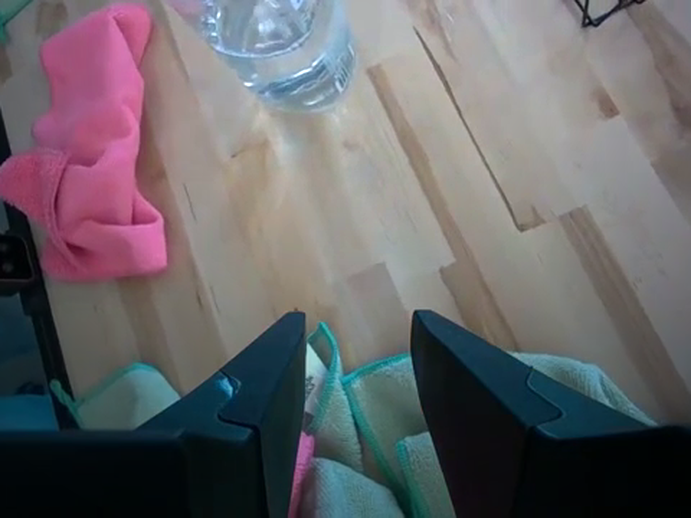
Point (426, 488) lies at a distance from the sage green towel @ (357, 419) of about 0.060 m.
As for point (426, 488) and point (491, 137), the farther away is point (491, 137).
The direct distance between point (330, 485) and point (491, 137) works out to 0.246 m.
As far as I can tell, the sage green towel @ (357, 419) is 0.314 m from the camera.
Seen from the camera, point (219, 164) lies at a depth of 0.367 m.
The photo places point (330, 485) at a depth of 0.280 m.
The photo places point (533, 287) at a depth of 0.304 m.
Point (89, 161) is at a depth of 0.346 m.
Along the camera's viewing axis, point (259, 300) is 0.346 m out.
